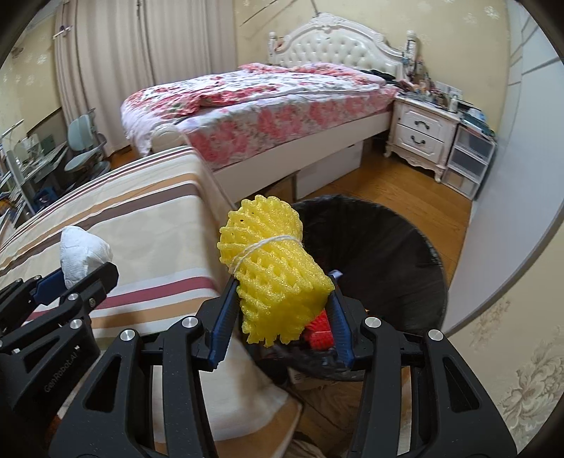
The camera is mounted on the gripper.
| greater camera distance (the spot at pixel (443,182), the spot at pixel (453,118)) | The spot at pixel (443,182) |
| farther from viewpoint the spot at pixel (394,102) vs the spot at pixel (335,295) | The spot at pixel (394,102) |
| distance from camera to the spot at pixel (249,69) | 1.93 metres |
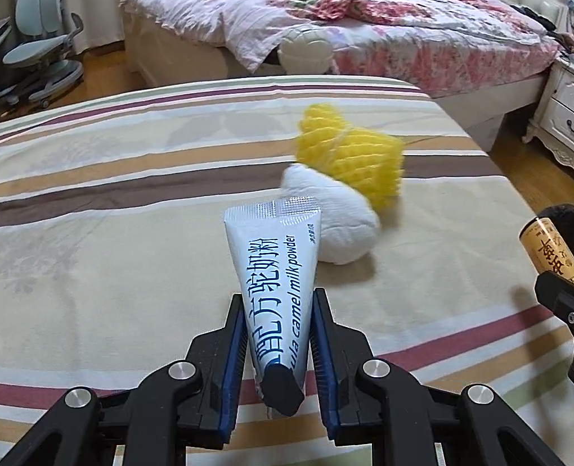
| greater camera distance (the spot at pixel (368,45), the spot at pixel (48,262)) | The spot at pixel (368,45) |
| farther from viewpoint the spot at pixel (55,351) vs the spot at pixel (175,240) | The spot at pixel (175,240) |
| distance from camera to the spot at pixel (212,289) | 0.18 metres |
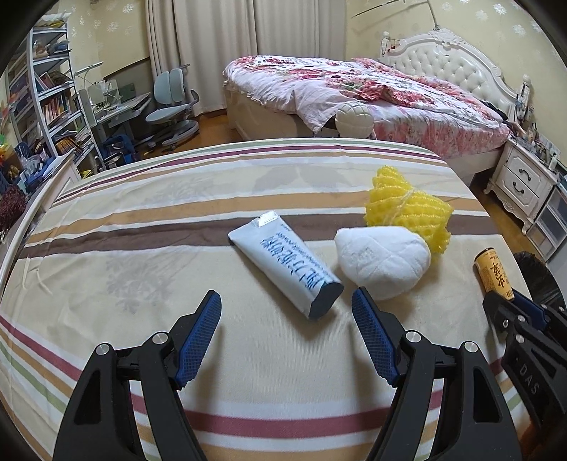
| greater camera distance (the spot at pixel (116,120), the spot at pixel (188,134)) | The spot at pixel (188,134) |
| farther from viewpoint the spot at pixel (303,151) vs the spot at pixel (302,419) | The spot at pixel (303,151) |
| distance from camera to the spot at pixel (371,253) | 0.11 metres |
